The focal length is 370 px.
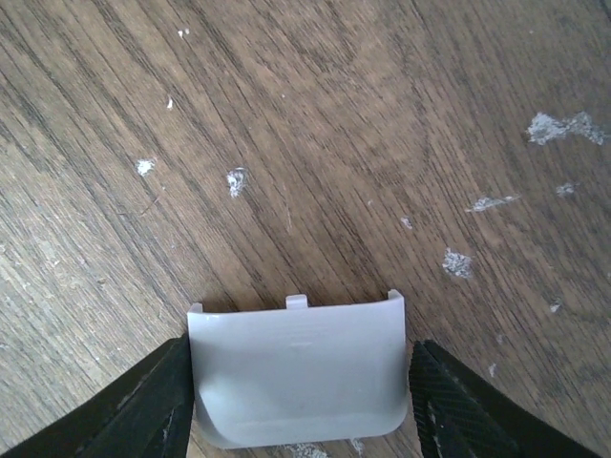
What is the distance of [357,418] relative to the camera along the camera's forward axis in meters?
0.09

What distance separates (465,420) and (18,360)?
0.355 ft

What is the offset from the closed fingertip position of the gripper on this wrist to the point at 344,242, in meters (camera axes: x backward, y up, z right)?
(-0.004, 0.031, 0.009)

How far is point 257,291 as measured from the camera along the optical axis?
99 millimetres

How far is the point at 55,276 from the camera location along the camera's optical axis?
9.6 cm

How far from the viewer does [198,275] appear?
3.86 inches

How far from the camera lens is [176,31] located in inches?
3.67

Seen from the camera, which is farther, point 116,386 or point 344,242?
point 344,242

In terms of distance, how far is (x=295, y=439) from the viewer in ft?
0.30

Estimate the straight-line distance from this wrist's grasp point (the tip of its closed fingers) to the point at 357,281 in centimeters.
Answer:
2.5

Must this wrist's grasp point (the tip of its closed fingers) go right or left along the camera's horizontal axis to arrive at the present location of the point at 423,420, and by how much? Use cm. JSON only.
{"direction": "right", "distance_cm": 2.6}

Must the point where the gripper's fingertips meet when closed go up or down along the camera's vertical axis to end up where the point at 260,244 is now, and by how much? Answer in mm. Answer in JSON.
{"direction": "up", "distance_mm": 30}

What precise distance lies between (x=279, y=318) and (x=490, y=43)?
0.09 metres

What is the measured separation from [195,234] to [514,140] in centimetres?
8.9

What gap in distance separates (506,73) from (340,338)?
0.08 metres

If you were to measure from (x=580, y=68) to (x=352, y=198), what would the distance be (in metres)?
0.07

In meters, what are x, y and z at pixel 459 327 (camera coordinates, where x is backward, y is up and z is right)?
(-0.103, -0.027, 0.043)

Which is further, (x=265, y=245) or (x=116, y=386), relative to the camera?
(x=265, y=245)

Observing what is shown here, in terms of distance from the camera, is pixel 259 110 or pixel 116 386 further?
pixel 259 110

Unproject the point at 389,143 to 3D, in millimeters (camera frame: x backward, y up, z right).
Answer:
(-98, 23, 23)

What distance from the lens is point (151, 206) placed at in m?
0.10

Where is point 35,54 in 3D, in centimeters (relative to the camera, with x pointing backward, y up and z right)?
(-9.2, 4.3, -6.7)

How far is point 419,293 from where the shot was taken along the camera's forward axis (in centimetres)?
10.2

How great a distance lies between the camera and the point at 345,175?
0.10 meters

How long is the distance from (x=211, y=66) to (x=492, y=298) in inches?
3.84
